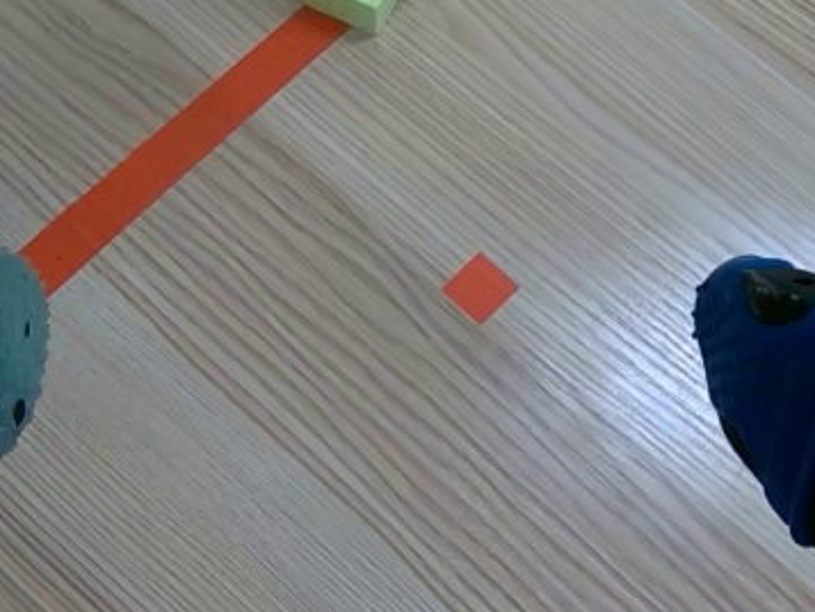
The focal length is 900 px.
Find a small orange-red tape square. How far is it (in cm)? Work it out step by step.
Pixel: (478, 291)
Edge pixels: (461, 269), (499, 308)
Apparent span = sqrt((499 - 461)^2 + (308 - 269)^2) = 54 px
Real span ≈ 1.9 cm
Depth = focal length * real span / apparent span = 900 * 1.9 / 54 = 31.7 cm
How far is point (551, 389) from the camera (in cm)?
30.6
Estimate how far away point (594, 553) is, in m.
0.29
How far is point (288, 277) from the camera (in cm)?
31.0
